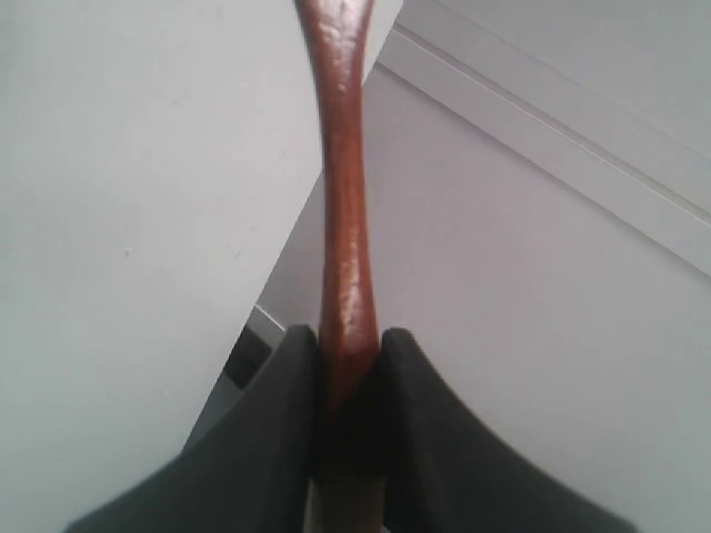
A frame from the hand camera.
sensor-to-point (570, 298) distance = 76 centimetres
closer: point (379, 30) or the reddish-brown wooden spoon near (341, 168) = The reddish-brown wooden spoon near (341, 168)
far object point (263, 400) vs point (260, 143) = Point (260, 143)
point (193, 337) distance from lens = 45 centimetres
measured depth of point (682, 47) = 64 centimetres
